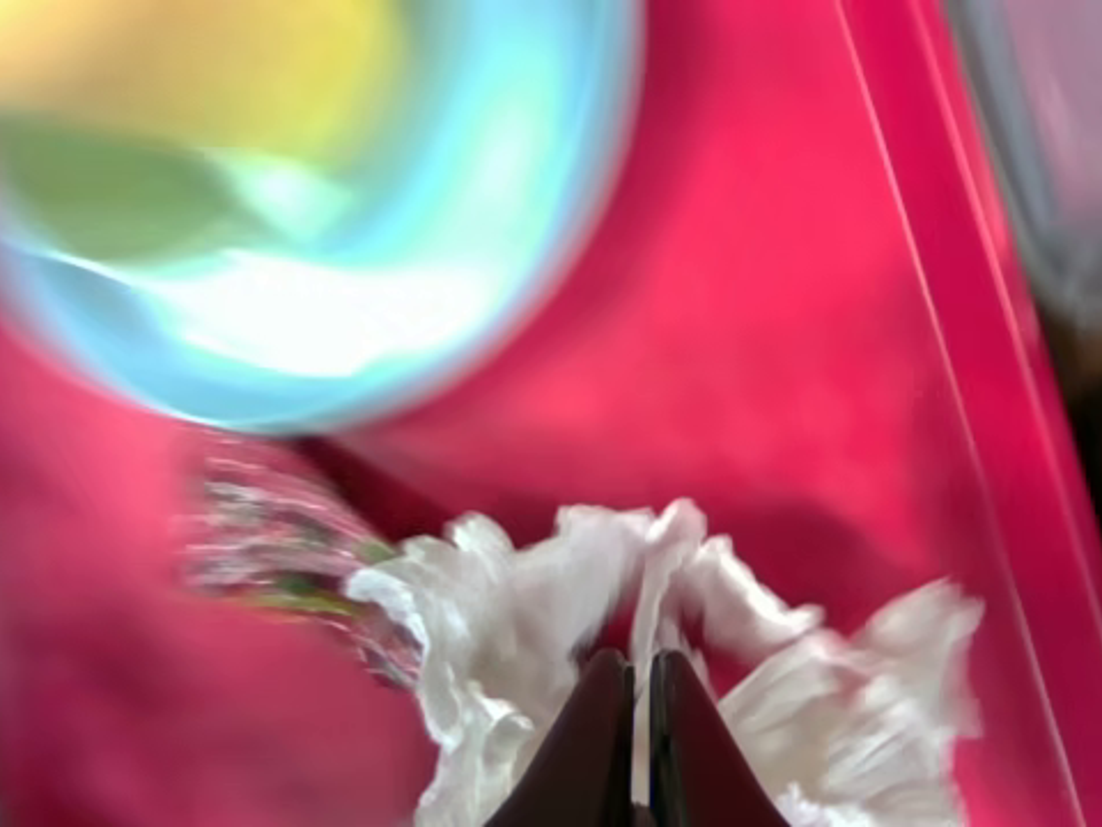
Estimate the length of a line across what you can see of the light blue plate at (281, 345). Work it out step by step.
True span ≈ 15.6 cm
Edge pixels: (89, 375), (635, 90)
Span in the image = sqrt((635 - 89)^2 + (375 - 90)^2) = 616 px
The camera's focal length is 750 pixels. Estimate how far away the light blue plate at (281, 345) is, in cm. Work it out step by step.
Depth = focal length * true span / span in the image = 750 * 15.6 / 616 = 19.0 cm
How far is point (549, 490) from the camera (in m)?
0.19
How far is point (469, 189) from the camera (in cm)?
17.6
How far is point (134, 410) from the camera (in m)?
0.21
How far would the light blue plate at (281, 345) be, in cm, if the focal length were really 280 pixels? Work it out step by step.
Depth = focal length * true span / span in the image = 280 * 15.6 / 616 = 7.1 cm
